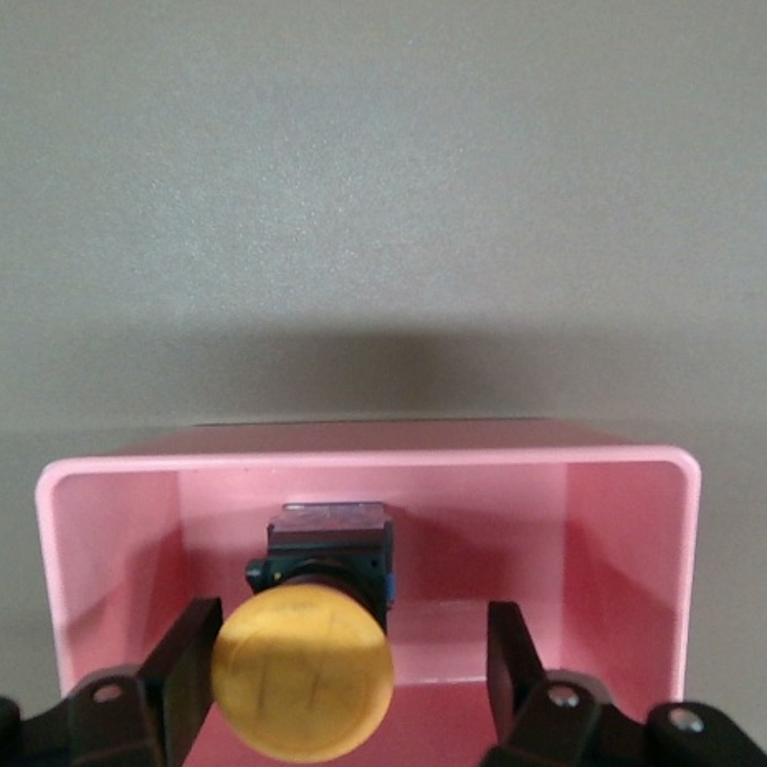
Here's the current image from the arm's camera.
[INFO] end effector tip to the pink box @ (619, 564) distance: 0.075 metres
